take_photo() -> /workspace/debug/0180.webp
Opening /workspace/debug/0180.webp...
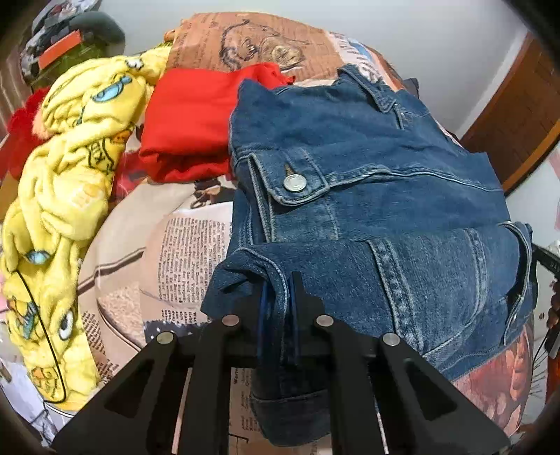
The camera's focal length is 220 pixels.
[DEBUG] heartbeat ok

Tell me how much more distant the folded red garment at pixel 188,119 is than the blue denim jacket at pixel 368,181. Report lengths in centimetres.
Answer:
It's 4.9cm farther away.
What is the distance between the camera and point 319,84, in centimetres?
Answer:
The camera is 34.6cm from point 319,84.
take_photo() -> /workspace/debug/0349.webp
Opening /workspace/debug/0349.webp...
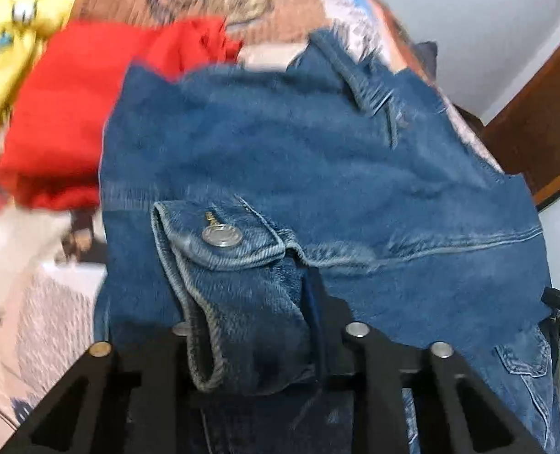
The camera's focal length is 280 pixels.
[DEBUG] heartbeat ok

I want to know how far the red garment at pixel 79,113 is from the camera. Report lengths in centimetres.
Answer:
Estimated at 16.4cm.
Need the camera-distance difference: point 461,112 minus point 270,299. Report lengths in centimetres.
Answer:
By about 153.7cm.
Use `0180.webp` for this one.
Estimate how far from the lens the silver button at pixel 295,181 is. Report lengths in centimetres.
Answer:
Roughly 14.9cm.
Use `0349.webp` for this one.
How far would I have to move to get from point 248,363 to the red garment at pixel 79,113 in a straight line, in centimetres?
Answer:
About 21.1cm.
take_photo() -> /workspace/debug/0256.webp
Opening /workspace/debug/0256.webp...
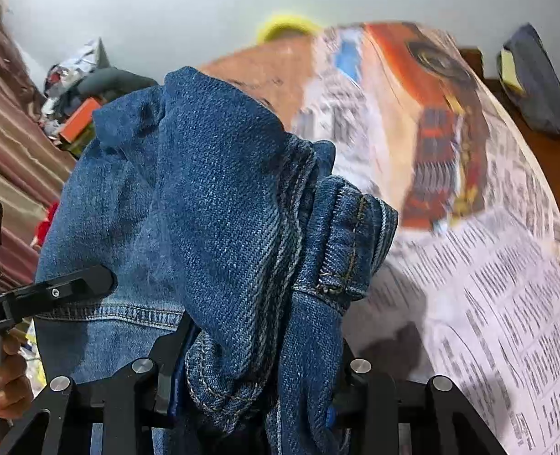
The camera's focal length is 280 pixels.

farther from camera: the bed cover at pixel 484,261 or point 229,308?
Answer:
I'd go with the bed cover at pixel 484,261.
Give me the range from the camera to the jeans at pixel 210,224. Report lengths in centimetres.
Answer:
About 8.3cm from the camera.
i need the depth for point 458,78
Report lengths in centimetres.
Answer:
It's roughly 37.6cm from the lens.
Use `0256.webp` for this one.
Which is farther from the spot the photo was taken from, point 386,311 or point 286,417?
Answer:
Point 386,311, I'd say.
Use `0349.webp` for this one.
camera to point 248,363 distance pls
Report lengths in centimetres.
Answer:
It's about 8.7cm away.
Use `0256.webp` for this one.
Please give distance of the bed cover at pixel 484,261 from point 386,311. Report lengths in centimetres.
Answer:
About 10.3cm.
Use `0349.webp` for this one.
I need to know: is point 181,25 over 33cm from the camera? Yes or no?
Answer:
No
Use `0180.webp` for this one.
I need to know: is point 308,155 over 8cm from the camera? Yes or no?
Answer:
Yes
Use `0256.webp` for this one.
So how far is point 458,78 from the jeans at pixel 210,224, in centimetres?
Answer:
Around 52.5cm.
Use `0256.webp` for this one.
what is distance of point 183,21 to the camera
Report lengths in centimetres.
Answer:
106.8cm, roughly.
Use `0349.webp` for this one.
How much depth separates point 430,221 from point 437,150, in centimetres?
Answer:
Estimated 6.4cm.
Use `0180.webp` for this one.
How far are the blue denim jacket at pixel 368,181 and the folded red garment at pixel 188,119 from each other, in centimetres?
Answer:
Looks like 20.2cm.
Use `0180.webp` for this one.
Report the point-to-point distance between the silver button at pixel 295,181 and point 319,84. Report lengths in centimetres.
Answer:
Roughly 31.8cm in a straight line.
